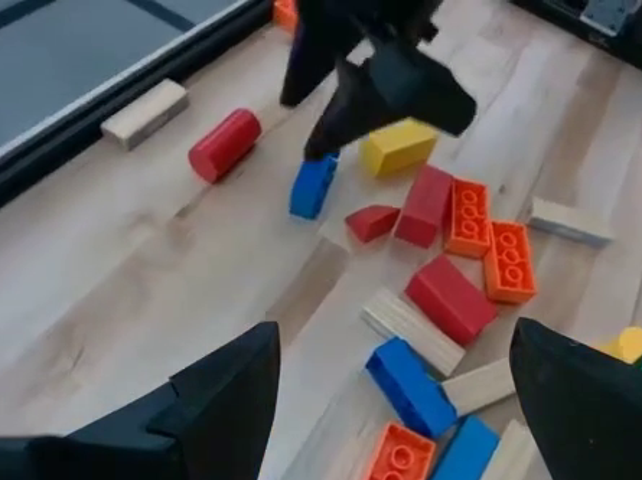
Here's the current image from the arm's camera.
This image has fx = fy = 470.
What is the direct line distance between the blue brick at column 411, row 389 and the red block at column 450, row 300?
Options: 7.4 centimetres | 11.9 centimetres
7.4 centimetres
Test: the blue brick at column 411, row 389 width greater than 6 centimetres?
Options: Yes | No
No
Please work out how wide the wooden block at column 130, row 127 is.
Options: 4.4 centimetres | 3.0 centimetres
3.0 centimetres
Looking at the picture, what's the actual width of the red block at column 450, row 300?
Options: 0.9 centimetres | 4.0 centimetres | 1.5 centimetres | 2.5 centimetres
4.0 centimetres
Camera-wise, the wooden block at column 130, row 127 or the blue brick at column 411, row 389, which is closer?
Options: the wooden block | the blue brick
the blue brick
